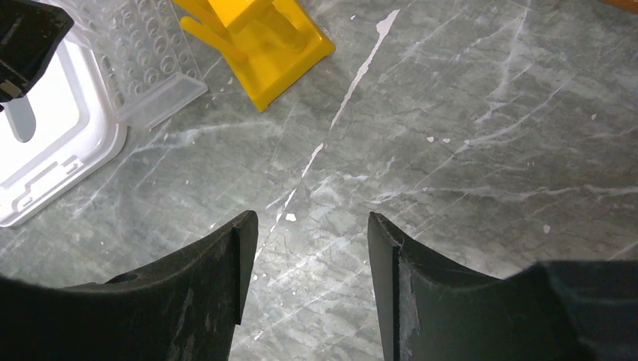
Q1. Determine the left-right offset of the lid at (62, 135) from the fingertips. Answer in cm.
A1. Left by 25.5 cm.

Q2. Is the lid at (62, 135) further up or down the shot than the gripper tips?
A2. Up.

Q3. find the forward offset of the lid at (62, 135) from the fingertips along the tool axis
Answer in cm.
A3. Approx. 15.6 cm.

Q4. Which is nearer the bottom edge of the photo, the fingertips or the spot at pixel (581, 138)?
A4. The fingertips.

